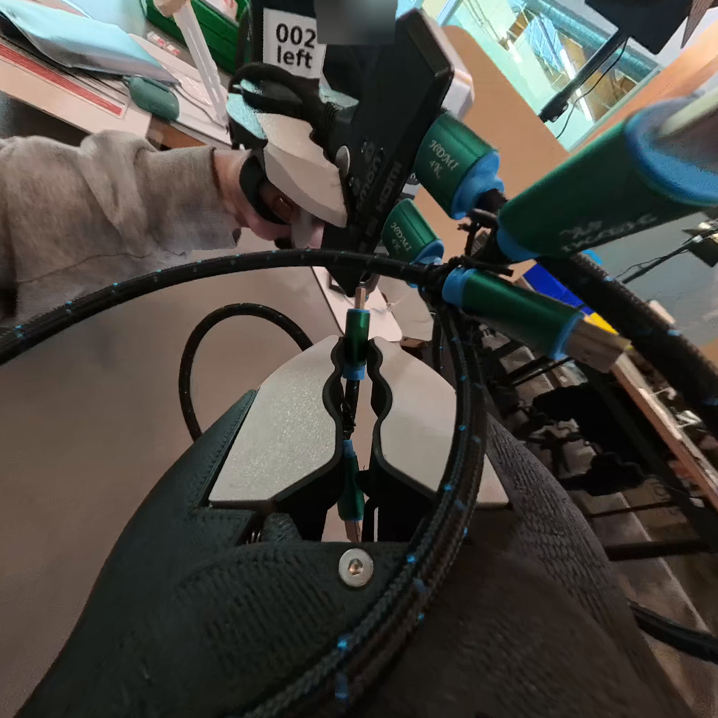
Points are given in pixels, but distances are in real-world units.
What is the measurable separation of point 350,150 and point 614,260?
421.2 cm

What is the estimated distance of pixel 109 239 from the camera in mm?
232

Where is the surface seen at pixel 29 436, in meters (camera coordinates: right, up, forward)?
(-0.247, -0.058, 0.226)

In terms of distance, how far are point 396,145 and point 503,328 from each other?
74mm

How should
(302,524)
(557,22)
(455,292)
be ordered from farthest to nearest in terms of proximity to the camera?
(557,22)
(455,292)
(302,524)

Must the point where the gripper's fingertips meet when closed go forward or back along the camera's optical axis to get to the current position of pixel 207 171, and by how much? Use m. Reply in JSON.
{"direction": "forward", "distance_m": 0.080}

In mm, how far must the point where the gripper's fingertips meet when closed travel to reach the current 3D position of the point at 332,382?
49

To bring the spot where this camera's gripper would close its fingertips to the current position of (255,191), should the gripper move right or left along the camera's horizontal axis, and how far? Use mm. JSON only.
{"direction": "left", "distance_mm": 57}

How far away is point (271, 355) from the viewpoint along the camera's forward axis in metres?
0.40

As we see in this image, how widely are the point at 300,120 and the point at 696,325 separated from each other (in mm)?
3943

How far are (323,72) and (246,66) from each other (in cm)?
57.3

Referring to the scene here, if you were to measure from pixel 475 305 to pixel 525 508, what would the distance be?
0.05 metres

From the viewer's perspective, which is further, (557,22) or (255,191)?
(557,22)

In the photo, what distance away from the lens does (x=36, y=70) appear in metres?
0.35

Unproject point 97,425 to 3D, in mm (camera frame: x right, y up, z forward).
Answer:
(-220, -56, 253)

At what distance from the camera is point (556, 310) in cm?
7.7

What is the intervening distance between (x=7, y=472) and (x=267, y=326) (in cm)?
27.2

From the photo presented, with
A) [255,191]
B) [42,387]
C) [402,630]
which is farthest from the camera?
[42,387]

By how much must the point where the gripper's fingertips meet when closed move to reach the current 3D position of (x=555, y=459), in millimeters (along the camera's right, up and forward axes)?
(1408, -729, 2017)

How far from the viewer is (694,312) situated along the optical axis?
2706mm

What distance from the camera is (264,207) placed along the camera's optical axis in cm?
17.2

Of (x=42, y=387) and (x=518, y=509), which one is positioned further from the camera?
(x=42, y=387)

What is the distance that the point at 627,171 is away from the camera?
1.90 inches

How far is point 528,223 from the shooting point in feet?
0.22

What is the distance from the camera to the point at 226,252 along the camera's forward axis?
0.44 m

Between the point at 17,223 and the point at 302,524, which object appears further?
the point at 17,223

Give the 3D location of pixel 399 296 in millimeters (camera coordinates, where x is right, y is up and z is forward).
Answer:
(96, 149, 721)
